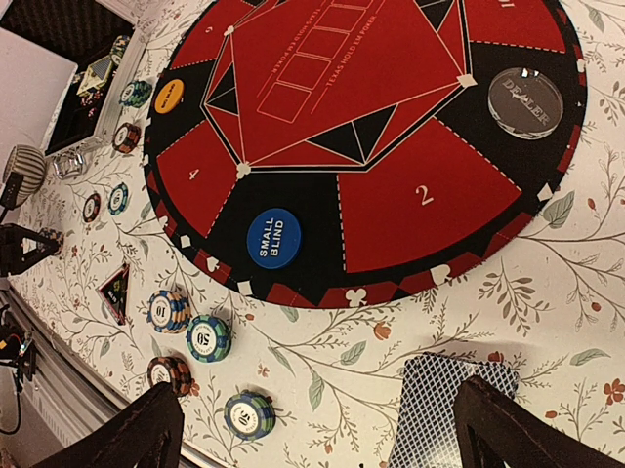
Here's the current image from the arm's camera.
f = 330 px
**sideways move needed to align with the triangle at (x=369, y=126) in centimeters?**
right 4.3 centimetres

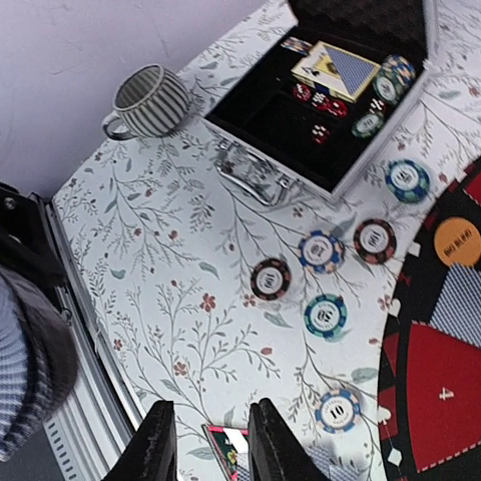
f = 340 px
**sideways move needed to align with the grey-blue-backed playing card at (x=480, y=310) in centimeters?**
right 23.5 centimetres

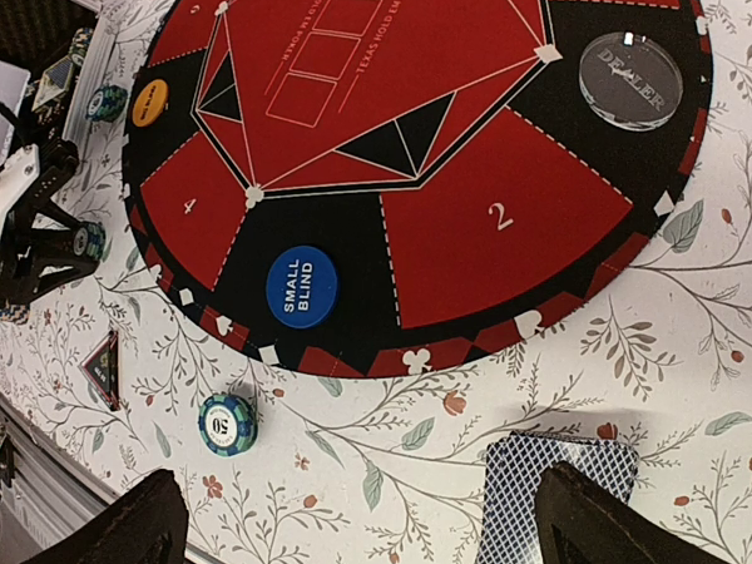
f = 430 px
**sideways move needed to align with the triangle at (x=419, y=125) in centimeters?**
right 3.6 centimetres

